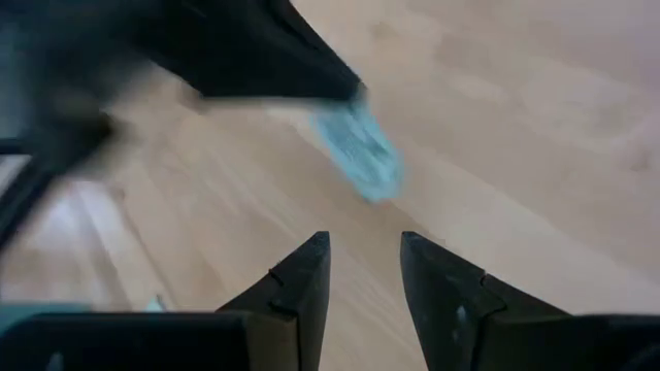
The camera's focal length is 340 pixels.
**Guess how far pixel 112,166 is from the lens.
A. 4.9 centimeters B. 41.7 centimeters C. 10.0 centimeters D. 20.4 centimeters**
B

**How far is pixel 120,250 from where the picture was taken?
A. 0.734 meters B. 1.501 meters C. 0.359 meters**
C

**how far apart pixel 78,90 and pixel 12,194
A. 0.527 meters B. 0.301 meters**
A

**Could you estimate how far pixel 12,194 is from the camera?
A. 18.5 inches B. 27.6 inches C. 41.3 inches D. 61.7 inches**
A

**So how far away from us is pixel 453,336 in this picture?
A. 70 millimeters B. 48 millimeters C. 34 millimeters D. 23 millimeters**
A

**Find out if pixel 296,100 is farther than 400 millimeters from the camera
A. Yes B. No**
B

